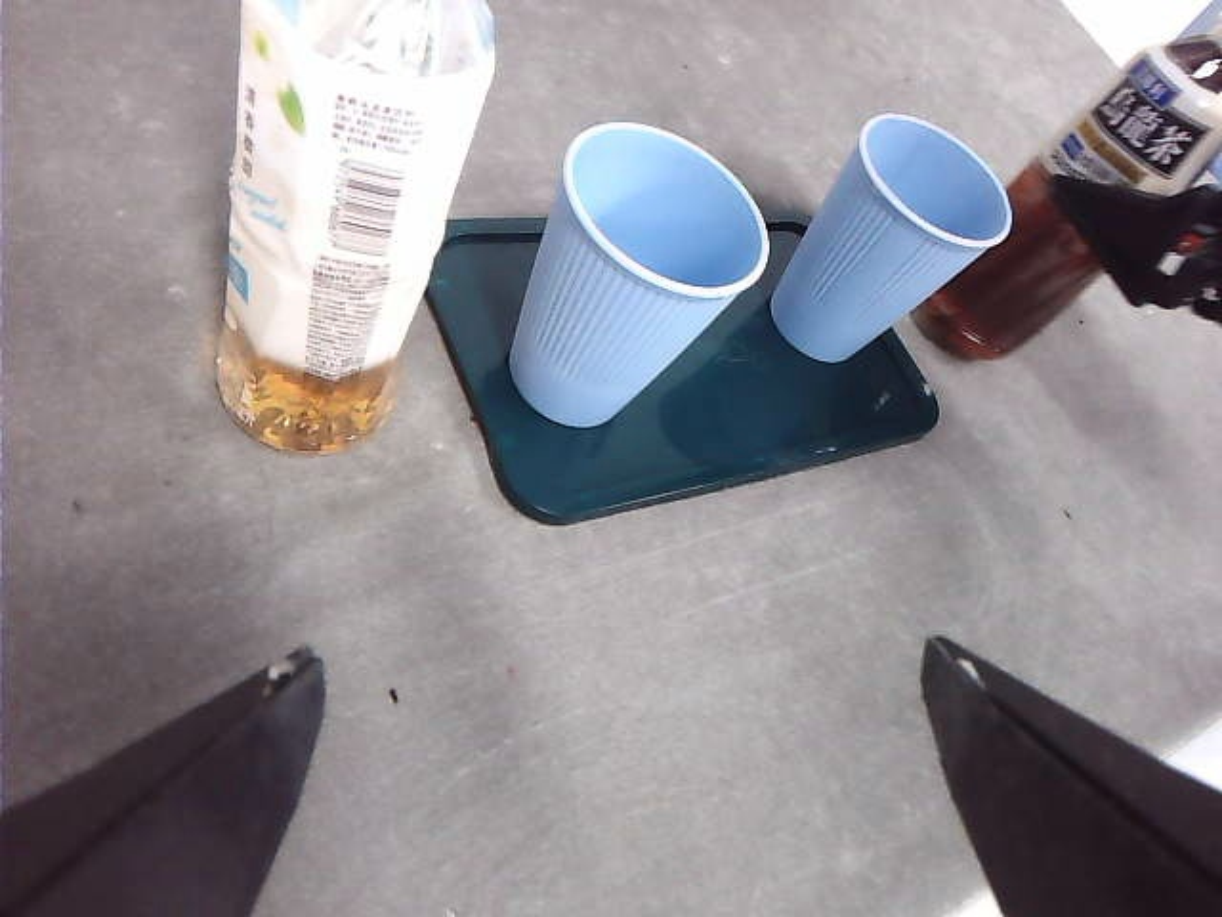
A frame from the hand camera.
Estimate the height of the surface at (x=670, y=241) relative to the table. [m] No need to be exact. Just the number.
0.07
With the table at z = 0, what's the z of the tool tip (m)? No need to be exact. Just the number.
0.20
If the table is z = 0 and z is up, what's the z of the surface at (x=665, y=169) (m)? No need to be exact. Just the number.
0.10
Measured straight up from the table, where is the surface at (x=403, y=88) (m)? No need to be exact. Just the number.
0.17
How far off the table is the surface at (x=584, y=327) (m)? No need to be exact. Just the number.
0.07
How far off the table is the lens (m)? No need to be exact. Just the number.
0.31
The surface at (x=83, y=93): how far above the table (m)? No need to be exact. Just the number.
0.00
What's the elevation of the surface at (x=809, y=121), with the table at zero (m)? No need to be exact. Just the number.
0.00
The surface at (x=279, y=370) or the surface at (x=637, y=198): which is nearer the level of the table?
surface at (x=279, y=370)
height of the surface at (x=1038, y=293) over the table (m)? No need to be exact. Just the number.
0.07
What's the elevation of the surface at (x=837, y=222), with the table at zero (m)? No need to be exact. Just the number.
0.08
